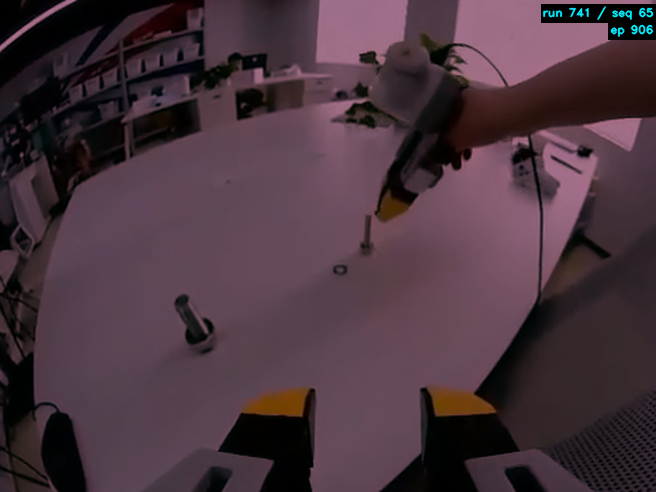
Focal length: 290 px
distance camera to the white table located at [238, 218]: 0.47 meters
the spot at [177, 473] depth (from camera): 0.05 meters
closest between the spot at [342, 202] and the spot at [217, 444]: the spot at [217, 444]
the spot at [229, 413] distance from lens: 0.22 meters
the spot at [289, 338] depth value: 0.29 meters
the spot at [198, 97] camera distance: 2.35 meters
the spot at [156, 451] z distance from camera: 0.18 meters
